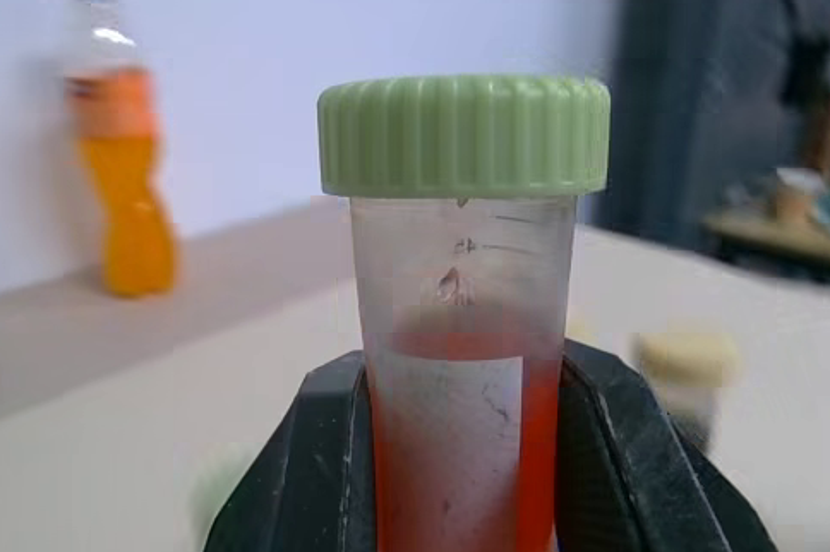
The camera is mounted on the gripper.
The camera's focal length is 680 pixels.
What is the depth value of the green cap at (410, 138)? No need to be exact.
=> About 7 centimeters
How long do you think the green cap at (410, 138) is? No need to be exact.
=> About 3 centimeters
